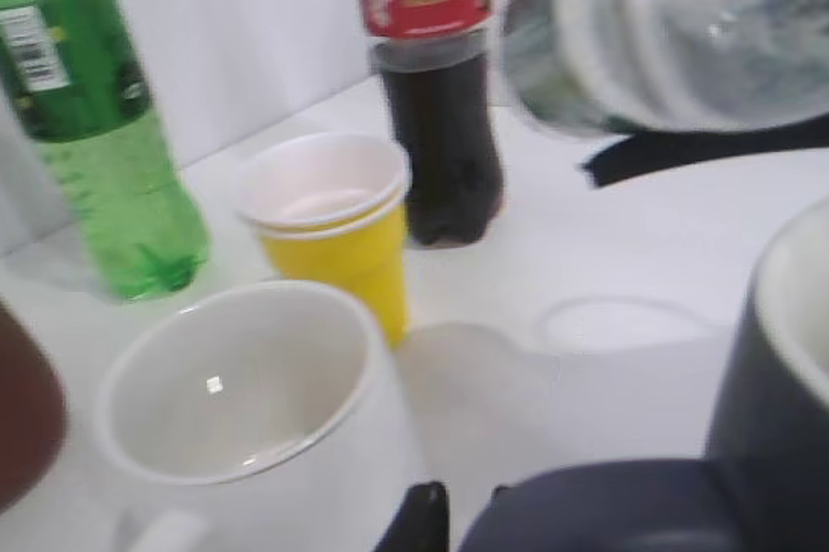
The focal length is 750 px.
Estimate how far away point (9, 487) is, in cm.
29.7
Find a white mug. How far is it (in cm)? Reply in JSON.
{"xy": [256, 426], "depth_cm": 27.6}
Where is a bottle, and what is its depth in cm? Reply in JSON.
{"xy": [63, 60], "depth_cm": 31.9}
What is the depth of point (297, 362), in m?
0.263
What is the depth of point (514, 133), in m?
0.492
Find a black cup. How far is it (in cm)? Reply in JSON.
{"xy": [800, 531], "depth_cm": 7.3}
